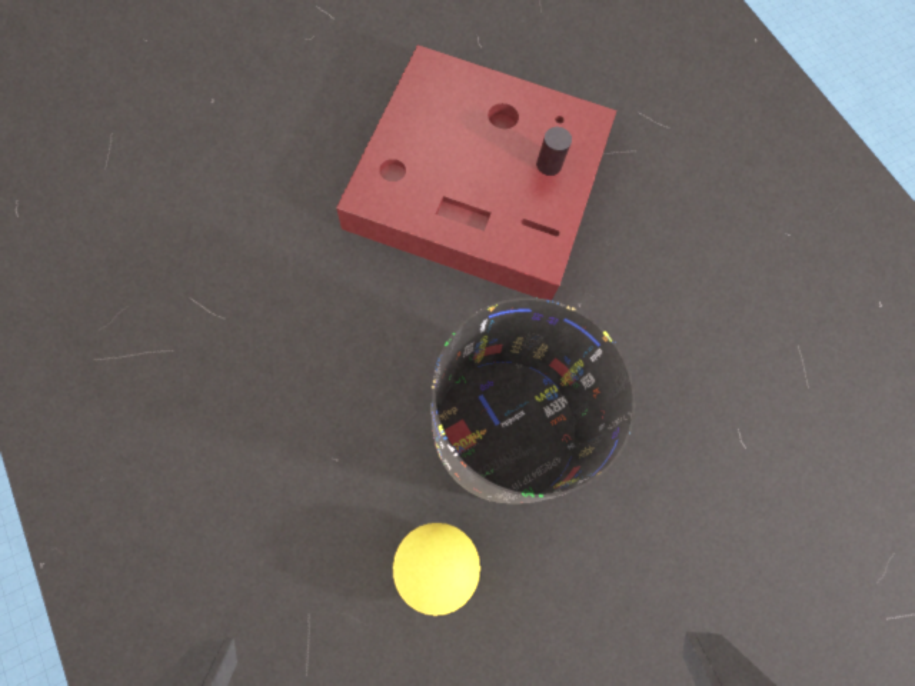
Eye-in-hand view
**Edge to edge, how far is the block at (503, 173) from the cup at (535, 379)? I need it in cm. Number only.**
4.3

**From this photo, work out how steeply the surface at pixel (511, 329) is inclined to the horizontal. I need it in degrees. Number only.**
89

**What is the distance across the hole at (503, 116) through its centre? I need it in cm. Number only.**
2.0

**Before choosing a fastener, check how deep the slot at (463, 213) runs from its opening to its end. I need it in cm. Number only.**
0.6

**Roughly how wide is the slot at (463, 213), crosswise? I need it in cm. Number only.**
1.4

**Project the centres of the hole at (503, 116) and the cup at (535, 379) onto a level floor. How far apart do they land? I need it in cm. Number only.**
20.0

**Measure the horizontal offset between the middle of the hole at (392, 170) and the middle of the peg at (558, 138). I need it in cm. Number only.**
9.8

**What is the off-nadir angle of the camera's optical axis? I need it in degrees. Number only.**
19

